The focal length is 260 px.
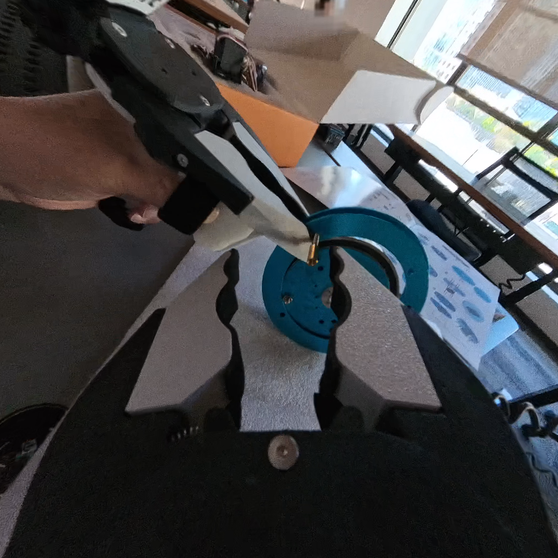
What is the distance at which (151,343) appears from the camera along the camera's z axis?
8.1 centimetres

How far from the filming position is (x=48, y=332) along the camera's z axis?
0.149 meters

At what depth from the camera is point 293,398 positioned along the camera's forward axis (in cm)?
18.6

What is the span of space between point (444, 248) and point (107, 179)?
58.3cm

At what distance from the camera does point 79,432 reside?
0.060 m

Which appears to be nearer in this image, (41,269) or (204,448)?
(204,448)

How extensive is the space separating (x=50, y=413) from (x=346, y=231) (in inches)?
7.30

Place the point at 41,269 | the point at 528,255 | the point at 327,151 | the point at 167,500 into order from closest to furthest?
the point at 167,500 < the point at 41,269 < the point at 327,151 < the point at 528,255

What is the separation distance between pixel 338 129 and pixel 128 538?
2.662 feet

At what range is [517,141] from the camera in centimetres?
261.0

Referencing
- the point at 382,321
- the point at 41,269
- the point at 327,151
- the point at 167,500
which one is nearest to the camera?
the point at 167,500

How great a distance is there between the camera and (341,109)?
1.376 ft

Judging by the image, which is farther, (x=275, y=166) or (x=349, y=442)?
(x=275, y=166)

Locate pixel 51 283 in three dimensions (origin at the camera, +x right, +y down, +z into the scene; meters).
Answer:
(-0.141, 0.002, 0.167)

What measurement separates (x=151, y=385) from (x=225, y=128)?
15.8 cm

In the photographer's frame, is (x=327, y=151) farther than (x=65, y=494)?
Yes

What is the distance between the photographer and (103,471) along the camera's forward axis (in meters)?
0.053

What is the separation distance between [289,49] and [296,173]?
0.392 meters

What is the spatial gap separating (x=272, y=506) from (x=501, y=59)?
4.224m

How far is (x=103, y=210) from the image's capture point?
0.187 m

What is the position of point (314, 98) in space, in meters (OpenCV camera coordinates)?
(0.063, -0.310, 0.428)

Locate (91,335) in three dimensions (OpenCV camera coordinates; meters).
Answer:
(-0.110, 0.033, 0.158)

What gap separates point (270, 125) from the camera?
14.73 inches
